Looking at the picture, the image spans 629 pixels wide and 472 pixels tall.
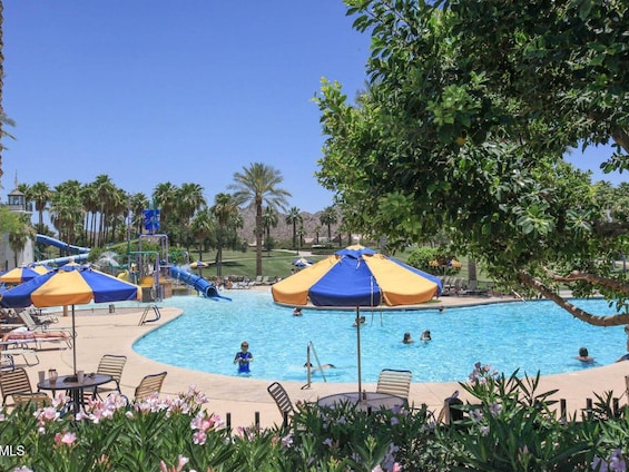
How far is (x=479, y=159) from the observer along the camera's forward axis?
4067mm

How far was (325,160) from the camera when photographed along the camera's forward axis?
918cm

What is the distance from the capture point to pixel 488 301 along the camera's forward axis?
3293cm

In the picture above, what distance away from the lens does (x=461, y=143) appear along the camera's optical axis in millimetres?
3752

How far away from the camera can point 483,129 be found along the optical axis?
3.74 metres

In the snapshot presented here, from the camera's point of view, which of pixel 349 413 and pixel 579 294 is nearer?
pixel 349 413

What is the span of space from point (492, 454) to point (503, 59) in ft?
10.4

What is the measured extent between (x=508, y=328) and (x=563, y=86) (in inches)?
882

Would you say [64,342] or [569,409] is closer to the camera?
[569,409]

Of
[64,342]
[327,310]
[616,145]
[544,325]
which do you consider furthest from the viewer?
[327,310]

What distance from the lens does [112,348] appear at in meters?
17.3

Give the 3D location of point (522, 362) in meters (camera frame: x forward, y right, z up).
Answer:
(18.68, 6.84, -4.15)

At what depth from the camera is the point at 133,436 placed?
4.03 m

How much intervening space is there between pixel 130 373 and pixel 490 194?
11.6m

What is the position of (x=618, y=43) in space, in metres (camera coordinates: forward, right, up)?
(3.20, 1.71, 1.08)

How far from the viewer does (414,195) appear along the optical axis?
3.96 m

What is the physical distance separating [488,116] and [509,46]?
1.35 m

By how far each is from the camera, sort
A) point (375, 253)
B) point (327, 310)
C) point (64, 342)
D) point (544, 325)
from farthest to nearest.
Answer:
point (327, 310) > point (544, 325) > point (64, 342) > point (375, 253)

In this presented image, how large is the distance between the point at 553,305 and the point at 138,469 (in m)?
32.8

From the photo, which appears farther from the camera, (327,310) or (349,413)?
(327,310)

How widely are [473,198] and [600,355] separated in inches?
725

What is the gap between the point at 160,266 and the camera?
1768 inches

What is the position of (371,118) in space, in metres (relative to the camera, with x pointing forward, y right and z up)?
(5.73, 0.58, 1.19)
